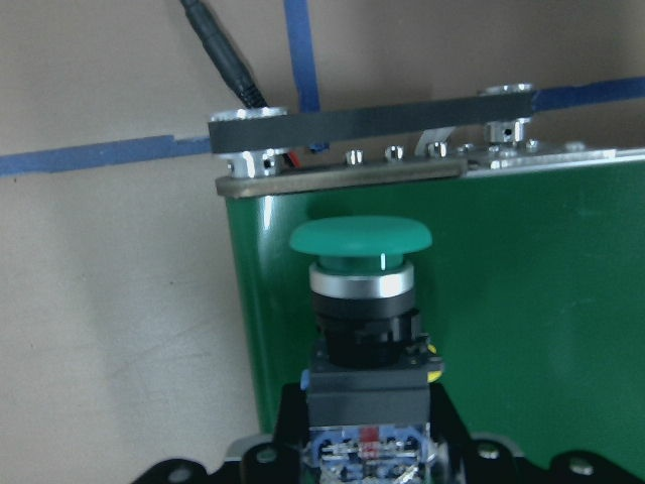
[request] Camera distance of the surface at (x=629, y=157)? I need it in m. A rough figure will do.
[reply] 0.16 metres
[request] Along the viewing direction, how far away is the surface at (x=340, y=290)? I need it in m. A rough figure will do.
[reply] 0.14 metres
[request] Which one is more distant from the lens: the surface at (x=600, y=232) or the surface at (x=149, y=273)?
[reply] the surface at (x=149, y=273)
[request] Estimate how far from the lens the surface at (x=331, y=312) is. I need it in m. A rough figure will do.
[reply] 0.14 metres
